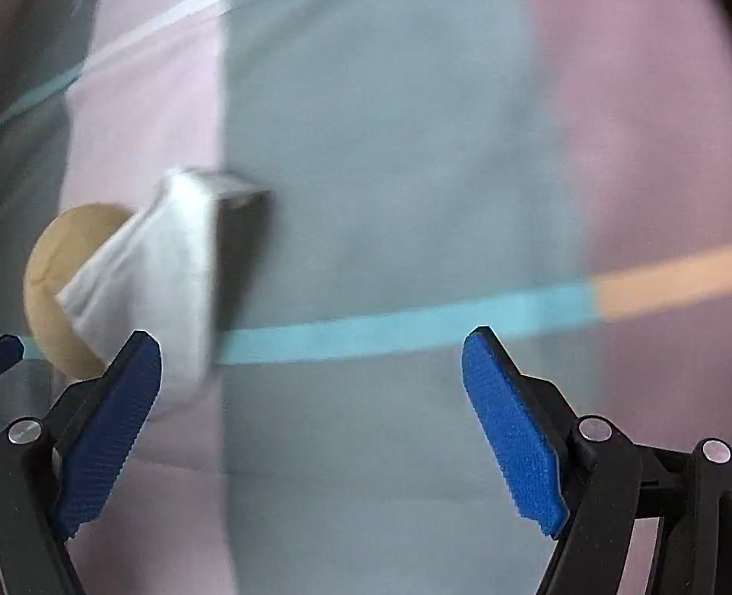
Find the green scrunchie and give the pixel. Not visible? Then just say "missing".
missing
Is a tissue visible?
Yes
